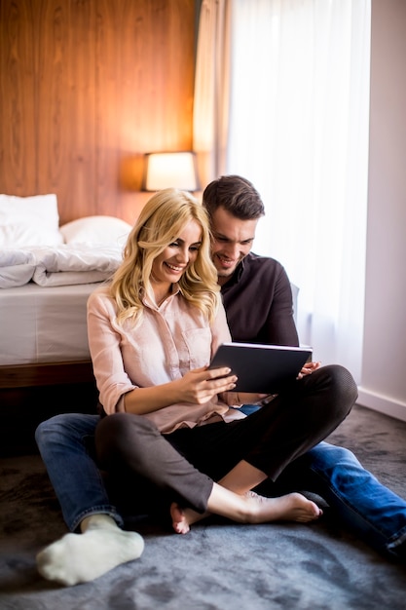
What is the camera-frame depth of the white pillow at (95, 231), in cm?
387.9
